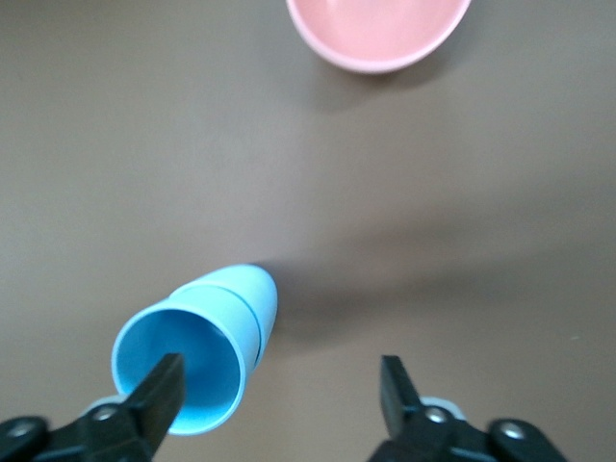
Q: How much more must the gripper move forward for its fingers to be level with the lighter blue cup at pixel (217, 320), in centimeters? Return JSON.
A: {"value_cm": 3.8}
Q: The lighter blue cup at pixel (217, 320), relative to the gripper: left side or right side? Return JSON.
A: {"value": "left"}
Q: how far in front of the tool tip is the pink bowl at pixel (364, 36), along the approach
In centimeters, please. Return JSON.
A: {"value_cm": 16.5}
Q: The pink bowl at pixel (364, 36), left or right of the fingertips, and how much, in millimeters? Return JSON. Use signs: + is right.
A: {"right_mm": 57}
